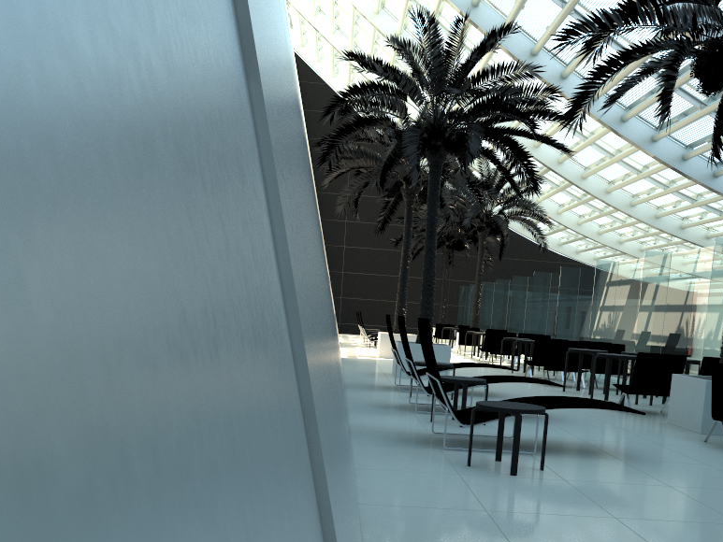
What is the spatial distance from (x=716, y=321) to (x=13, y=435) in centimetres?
1339

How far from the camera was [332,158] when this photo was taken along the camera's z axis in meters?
15.2

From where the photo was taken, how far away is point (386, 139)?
72.7ft

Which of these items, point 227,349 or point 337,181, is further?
point 337,181

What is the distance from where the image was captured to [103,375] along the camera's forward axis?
10.2 inches

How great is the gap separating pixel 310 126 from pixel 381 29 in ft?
42.5

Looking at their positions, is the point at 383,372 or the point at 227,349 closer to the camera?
the point at 227,349

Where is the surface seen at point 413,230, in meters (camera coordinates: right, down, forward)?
(2.43, -1.82, 38.57)

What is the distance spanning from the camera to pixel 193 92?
61cm

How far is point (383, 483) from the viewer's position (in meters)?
5.49

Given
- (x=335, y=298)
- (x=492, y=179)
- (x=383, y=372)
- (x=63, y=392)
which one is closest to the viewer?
(x=63, y=392)

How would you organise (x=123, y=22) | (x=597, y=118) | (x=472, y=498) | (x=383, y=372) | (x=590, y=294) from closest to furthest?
1. (x=123, y=22)
2. (x=472, y=498)
3. (x=383, y=372)
4. (x=590, y=294)
5. (x=597, y=118)

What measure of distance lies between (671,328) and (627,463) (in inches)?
336

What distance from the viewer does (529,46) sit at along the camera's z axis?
72.1ft

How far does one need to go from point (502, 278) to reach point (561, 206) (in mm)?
7149

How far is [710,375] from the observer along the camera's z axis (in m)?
11.2

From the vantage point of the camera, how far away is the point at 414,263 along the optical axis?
4045 cm

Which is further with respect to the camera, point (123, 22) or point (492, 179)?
point (492, 179)

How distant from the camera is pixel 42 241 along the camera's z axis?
0.75 ft

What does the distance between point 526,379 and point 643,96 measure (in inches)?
520

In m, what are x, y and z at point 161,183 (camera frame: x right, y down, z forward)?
(-0.10, -0.04, 0.42)

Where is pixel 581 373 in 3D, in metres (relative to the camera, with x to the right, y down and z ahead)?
(4.01, 1.85, 14.70)

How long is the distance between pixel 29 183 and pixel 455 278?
133 feet
